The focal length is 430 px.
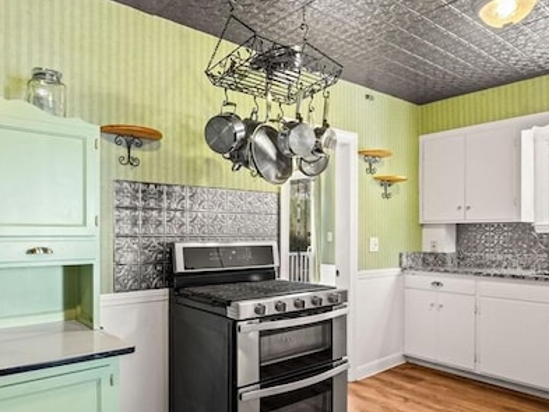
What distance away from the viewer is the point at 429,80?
3876mm

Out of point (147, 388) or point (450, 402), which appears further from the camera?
point (450, 402)

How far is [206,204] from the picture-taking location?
2693mm

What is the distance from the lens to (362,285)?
12.5 ft

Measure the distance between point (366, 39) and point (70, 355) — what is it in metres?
2.61

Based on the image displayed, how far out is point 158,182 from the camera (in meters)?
2.47

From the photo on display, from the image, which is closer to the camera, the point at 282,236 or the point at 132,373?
the point at 132,373

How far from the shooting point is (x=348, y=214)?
376cm

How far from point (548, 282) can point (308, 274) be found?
257 centimetres

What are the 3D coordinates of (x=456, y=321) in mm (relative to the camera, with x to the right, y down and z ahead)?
(1554, 1016, 3802)

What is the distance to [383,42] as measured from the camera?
3.07m

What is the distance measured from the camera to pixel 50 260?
1758 millimetres

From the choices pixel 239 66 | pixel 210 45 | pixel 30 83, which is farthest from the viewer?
pixel 210 45

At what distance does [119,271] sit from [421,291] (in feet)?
9.48

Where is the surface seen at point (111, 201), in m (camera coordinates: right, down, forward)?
(-0.90, -0.02, 2.27)

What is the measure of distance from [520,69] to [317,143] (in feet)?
7.03

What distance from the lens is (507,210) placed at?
385 centimetres

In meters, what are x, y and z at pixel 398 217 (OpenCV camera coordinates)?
(1.18, 0.12, 4.28)

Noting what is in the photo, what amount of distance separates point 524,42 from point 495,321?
6.83 feet

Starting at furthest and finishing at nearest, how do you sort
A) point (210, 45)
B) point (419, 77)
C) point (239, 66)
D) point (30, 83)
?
point (419, 77)
point (210, 45)
point (239, 66)
point (30, 83)

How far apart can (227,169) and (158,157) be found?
0.51 metres

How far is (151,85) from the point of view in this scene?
250cm

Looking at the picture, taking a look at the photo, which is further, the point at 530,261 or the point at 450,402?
the point at 530,261
